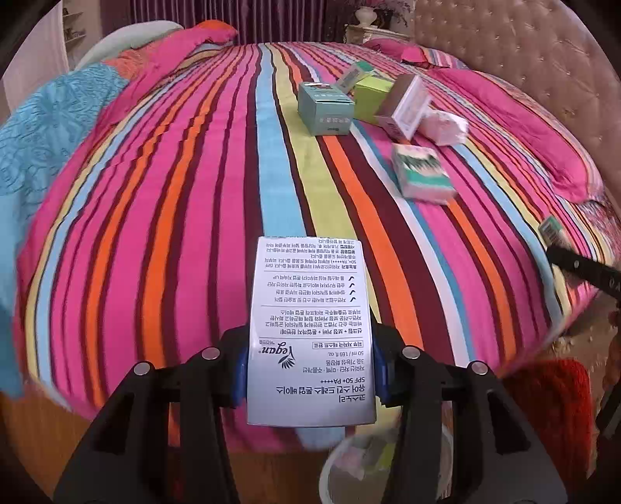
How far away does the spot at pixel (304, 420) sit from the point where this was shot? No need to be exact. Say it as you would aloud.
Three inches.
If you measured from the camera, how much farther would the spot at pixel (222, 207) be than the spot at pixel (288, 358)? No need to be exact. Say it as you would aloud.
Four inches.
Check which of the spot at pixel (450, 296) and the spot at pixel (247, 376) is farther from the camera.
The spot at pixel (450, 296).
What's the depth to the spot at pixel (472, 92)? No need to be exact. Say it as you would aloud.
Twenty inches.
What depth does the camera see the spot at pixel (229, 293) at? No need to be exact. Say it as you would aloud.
Six inches.
